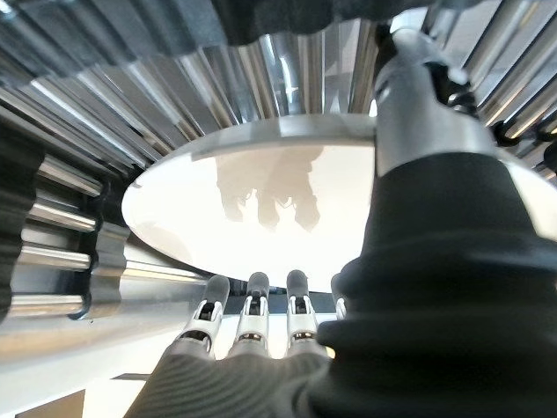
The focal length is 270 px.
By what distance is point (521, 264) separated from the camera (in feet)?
0.139

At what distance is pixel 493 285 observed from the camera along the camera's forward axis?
43 millimetres

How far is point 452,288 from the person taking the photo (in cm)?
4.5

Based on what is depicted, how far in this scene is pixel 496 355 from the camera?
0.040 metres

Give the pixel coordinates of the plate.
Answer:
[251, 201]

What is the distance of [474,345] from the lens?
1.63 inches

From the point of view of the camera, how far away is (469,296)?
1.75 inches

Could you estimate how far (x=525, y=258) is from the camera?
1.67 inches
